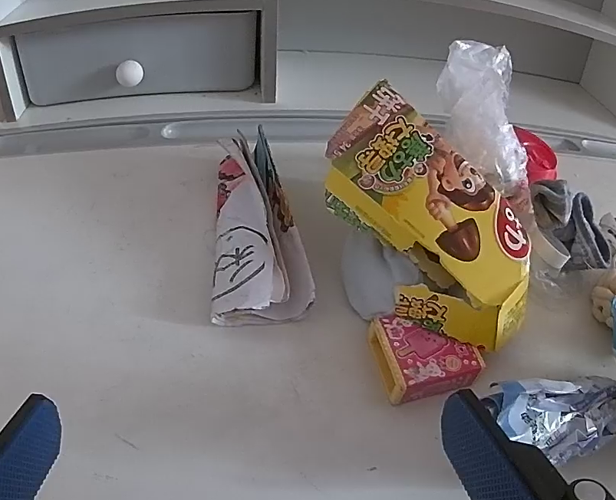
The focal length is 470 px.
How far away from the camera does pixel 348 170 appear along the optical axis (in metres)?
0.249

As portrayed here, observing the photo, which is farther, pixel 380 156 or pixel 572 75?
pixel 572 75

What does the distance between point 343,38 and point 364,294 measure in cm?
39.1

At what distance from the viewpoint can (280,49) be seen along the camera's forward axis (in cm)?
52.9

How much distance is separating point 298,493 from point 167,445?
0.064m

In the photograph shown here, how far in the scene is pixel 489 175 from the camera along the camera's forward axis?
0.895 feet

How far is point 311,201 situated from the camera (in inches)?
12.99

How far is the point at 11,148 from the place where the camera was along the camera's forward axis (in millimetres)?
355

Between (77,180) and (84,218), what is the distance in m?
0.048

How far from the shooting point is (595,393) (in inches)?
7.53

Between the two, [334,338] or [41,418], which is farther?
[334,338]

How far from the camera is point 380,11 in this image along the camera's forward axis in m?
0.513

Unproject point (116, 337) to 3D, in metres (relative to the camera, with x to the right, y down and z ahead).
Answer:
(-0.101, 0.047, 0.234)

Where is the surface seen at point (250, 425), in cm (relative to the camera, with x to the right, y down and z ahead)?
(-2.6, 8.2, 20.8)

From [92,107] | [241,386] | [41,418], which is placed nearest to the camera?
[41,418]

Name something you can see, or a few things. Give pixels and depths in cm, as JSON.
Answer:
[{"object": "yellow snack box", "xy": [436, 216], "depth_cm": 23.3}]

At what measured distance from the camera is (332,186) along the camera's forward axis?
252 millimetres

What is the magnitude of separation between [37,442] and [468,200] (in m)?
0.218
